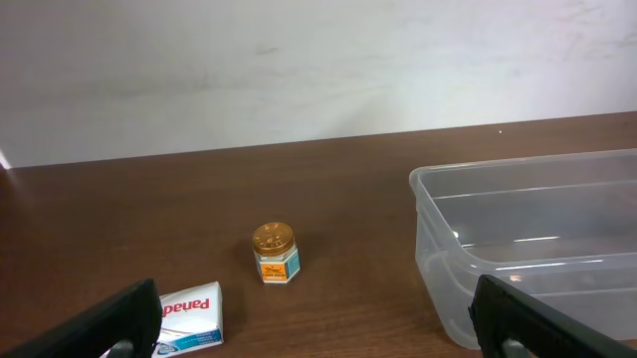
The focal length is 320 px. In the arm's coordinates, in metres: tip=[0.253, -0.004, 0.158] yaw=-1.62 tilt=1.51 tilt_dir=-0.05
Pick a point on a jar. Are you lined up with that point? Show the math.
Jar: at (275, 252)
Going straight down, the gripper lands: below the picture
Gap right in the picture ≈ -0.048 m
Gap up in the picture ≈ 0.156 m
Picture right, in the arm's axes = (cos(yaw), sin(yaw)) = (cos(-1.62), sin(-1.62)) = (-0.049, -0.999)
Picture up, in the arm's axes = (-sin(yaw), cos(yaw)) = (0.999, -0.049)
Move = gap right · picture right + gap up · picture up = -0.048 · (-0.049, -0.999) + 0.156 · (0.999, -0.049) = (0.158, 0.040) m
Goal = tip + move = (0.253, -0.004) + (0.158, 0.040) = (0.411, 0.036) m
Distance to move = √(0.158² + 0.040²) = 0.163 m
Lined up (within 0.02 m)? 0.163 ≥ 0.02, so no
